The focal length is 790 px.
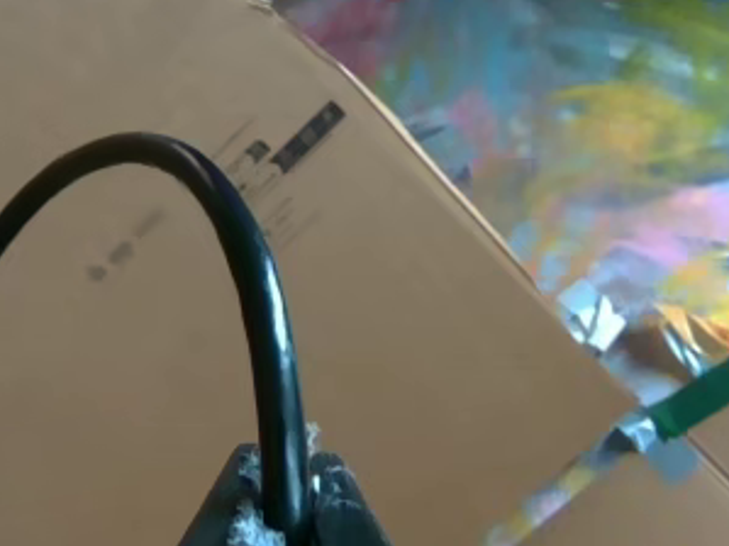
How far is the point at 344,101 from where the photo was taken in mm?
592

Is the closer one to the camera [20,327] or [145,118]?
[145,118]

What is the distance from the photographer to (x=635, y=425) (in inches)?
40.59

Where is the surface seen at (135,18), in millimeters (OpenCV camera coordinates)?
(-147, -163, 487)

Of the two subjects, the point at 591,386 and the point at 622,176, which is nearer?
the point at 591,386

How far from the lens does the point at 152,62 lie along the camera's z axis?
0.508 meters

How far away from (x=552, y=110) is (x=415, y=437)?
77.4cm

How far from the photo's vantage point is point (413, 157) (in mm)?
650

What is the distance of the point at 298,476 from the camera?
3.29 inches

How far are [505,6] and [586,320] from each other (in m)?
0.786

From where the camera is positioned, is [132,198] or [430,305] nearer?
[132,198]

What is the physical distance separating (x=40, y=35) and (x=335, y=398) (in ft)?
1.431

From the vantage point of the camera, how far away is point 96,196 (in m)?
0.543

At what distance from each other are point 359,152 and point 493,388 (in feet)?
1.158

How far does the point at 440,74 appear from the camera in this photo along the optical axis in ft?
5.465

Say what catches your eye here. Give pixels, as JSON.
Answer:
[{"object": "lifted cable", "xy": [247, 279]}]

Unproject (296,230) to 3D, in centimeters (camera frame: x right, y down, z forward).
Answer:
(-5.6, -3.5, 63.6)

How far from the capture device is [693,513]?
94.5cm
